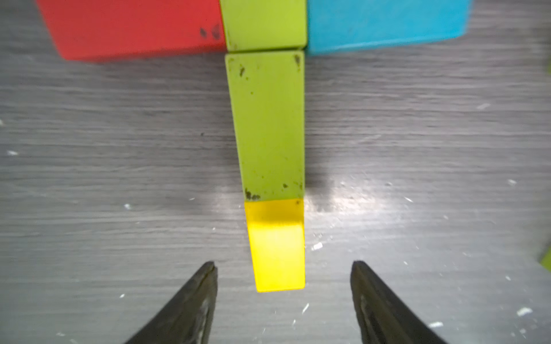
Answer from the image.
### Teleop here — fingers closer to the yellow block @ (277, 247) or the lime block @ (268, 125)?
yellow block

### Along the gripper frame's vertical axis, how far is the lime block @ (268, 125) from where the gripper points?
6.5 cm up

